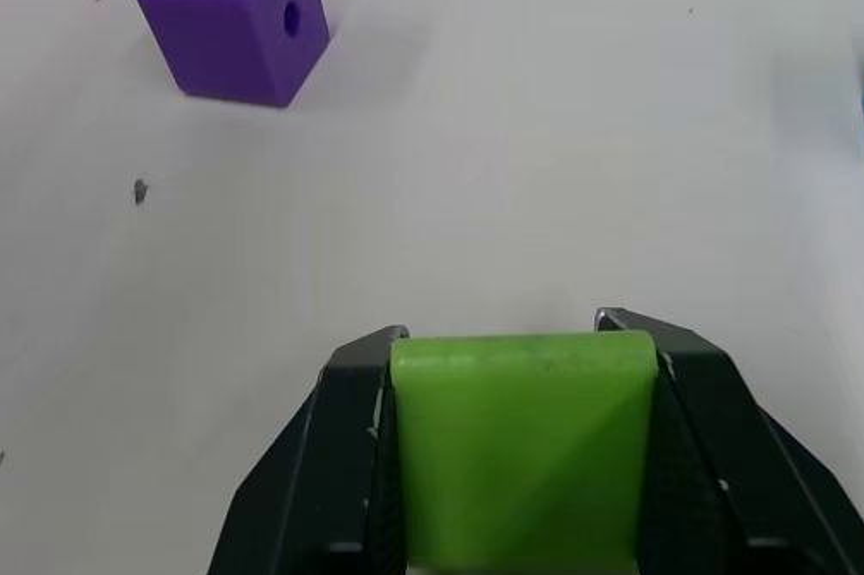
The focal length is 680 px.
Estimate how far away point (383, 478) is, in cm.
6.6
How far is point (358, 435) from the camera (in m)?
0.07
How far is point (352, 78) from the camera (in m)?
0.16
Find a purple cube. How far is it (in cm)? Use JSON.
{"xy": [231, 2], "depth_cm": 13.7}
